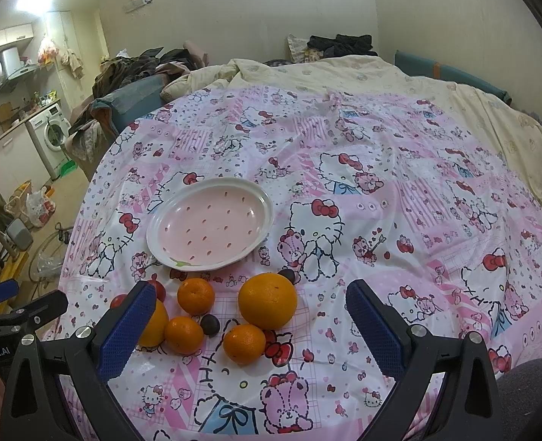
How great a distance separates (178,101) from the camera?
2.091 ft

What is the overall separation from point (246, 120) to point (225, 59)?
111.1 centimetres

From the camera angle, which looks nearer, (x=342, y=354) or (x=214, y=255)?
(x=342, y=354)

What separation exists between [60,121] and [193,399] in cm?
310.4

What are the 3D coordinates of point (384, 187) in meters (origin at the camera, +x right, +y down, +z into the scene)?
(0.193, -0.054, 0.362)

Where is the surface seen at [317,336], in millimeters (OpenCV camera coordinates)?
(49, 116, 212)

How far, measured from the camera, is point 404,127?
54.3cm

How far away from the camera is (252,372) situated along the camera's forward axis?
0.19 metres

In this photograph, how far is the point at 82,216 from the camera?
385 millimetres

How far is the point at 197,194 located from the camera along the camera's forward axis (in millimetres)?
402

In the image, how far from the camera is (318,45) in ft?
3.99

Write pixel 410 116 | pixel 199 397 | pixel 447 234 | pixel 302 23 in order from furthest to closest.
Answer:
1. pixel 302 23
2. pixel 410 116
3. pixel 447 234
4. pixel 199 397

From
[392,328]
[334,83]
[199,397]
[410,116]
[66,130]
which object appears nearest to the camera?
[392,328]

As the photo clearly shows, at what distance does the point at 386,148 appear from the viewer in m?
0.44

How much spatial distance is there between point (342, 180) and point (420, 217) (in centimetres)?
15.9

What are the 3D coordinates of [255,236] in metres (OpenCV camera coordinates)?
(-0.022, 0.023, 0.331)

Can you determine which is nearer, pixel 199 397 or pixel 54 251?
pixel 199 397

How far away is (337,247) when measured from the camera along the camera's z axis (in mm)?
307

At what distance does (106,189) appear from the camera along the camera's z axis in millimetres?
441

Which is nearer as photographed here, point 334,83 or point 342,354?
point 342,354

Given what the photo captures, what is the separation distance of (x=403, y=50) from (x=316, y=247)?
5.401 ft

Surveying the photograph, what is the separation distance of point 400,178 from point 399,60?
132.3 centimetres

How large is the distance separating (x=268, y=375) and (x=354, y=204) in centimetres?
27.3
